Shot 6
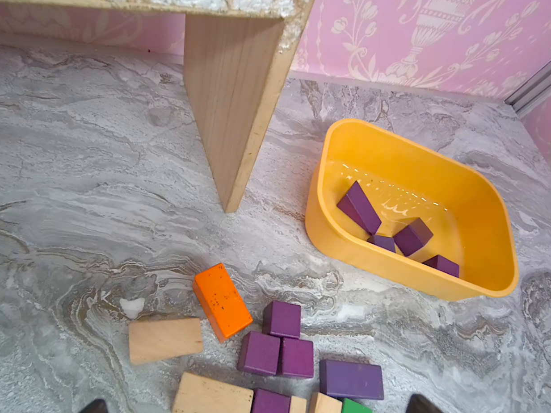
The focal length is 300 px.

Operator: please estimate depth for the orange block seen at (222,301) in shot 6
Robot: 27.0 cm
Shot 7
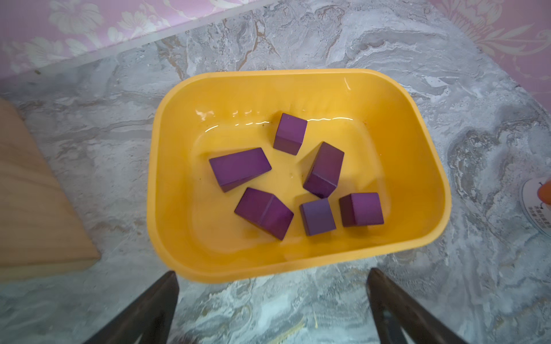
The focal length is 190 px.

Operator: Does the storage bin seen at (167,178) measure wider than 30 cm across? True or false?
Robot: false
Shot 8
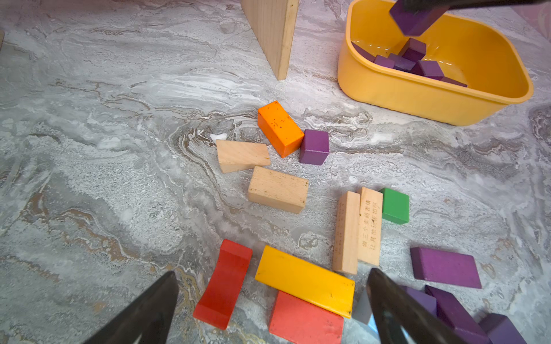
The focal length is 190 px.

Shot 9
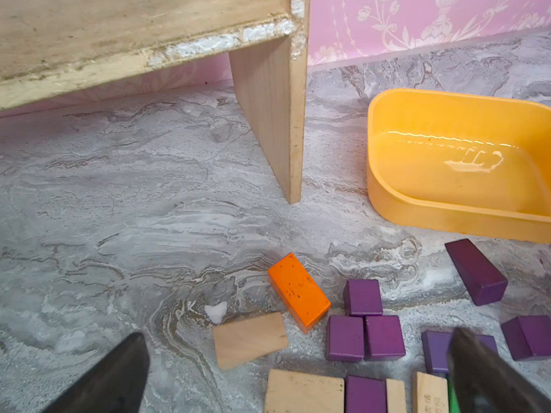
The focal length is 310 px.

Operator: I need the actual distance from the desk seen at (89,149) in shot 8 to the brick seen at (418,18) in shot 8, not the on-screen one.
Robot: 36.2 cm
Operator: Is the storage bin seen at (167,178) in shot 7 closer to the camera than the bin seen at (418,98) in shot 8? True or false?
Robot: true
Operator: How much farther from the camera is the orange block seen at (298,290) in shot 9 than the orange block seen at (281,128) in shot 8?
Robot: 4.8 cm
